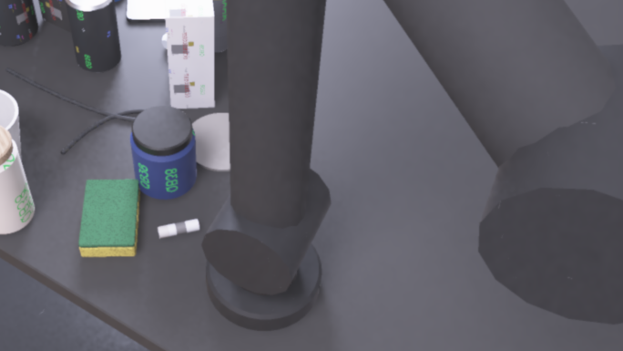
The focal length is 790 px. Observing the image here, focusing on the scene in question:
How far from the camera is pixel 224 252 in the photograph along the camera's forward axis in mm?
817

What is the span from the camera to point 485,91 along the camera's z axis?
0.420m

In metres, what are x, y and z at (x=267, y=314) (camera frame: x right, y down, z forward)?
(-0.049, 0.155, 0.875)

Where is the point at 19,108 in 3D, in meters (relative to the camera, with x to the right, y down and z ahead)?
(-0.408, -0.093, 1.081)

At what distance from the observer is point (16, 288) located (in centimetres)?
164.0

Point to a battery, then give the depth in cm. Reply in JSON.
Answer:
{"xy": [178, 228], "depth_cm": 96.3}

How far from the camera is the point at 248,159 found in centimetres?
71.7

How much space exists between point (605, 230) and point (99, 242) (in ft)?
2.204

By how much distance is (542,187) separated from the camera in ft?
1.239

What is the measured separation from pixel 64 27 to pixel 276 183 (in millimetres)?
614

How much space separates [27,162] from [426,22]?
2.425 feet

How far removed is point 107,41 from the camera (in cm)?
110.0

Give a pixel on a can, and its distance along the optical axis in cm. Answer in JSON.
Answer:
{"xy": [94, 25], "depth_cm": 106.8}

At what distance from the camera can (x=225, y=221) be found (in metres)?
0.795

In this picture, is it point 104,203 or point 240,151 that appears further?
point 104,203

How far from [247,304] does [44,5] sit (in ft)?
1.968

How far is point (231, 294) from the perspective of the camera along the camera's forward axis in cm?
88.6
